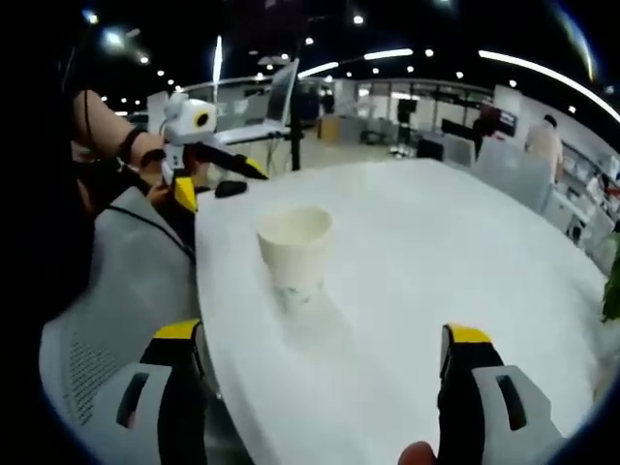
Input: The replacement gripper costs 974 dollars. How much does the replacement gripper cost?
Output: 974 dollars
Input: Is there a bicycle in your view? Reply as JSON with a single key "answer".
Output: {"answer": "no"}
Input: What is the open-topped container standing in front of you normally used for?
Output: Holding drinks
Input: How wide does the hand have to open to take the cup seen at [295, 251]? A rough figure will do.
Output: Roughly 60 millimetres.
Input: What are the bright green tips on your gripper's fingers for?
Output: The tips of my gripper's fingers are yellow, not green.
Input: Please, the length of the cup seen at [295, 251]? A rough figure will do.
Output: Roughly 90 millimetres.
